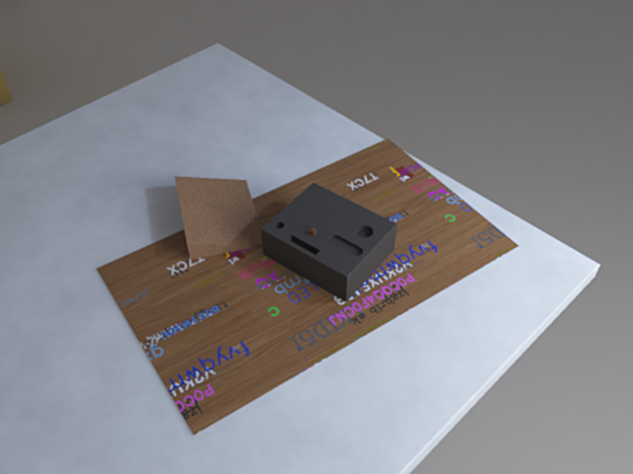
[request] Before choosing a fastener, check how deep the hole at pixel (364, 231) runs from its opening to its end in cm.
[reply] 0.9 centimeters
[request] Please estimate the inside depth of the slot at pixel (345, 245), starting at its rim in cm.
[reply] 0.6 centimeters
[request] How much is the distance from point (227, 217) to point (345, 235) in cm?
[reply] 18.1 centimeters
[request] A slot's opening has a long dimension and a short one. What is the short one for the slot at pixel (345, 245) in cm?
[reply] 1.7 centimeters
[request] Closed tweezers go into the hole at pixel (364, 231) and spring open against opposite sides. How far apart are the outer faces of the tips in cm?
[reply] 2.3 centimeters
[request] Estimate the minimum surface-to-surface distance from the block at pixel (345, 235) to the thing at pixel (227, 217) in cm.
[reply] 0.9 centimeters
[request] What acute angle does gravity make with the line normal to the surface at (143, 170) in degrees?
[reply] 0°
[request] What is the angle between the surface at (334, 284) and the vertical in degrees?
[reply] 0°
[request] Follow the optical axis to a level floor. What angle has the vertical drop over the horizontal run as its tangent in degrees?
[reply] 46°
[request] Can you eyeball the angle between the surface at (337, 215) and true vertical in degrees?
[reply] 90°
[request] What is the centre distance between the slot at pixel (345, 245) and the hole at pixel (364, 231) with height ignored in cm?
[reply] 3.5 centimeters
